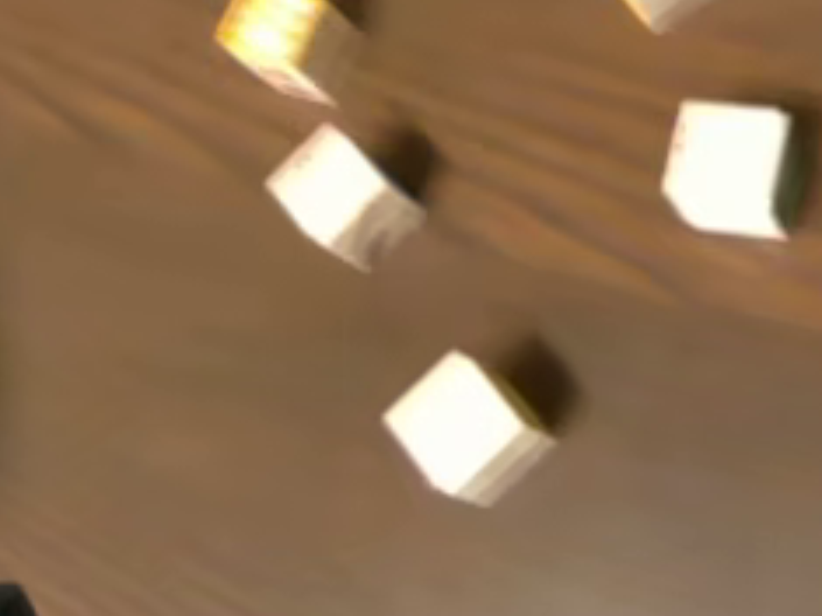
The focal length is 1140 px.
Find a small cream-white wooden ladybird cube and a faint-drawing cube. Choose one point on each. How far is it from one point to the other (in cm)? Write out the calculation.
Small cream-white wooden ladybird cube: pixel (466, 428), depth ≈ 33.2 cm
Faint-drawing cube: pixel (358, 215), depth ≈ 37.1 cm
Offset in the image plane ≈ 7.5 cm
Depth offset = 37.1 - 33.2 = 3.9 cm
Total distance = √(offset in the image plane² + depth offset²) = √(7.5² + 3.9²) = 8.5 cm
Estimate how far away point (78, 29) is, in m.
0.483
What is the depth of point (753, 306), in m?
0.347
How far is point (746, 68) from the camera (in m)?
0.372
